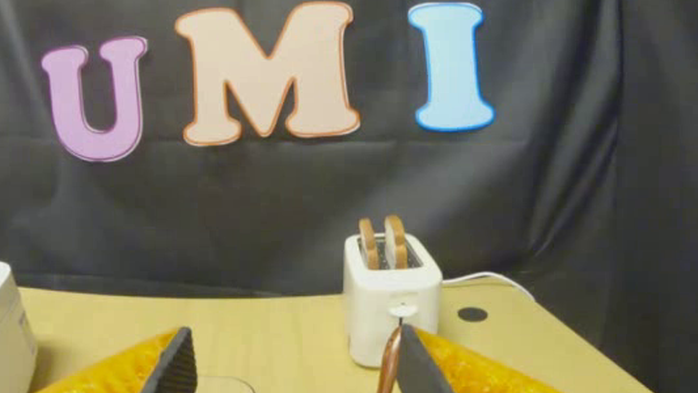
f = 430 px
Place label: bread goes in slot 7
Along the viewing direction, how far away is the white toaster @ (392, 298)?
53.5 cm
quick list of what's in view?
A toaster with two slices of bread in it, a white cord, a table, a dark cloth backdrop with three cut-out letters, part of a white object at the left edge, and the gripper's fingers.
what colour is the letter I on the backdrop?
The letter I is light blue with a darker blue edge.
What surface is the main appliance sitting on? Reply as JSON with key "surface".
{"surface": "light wood-coloured tabletop"}
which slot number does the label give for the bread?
The label says slot 7.
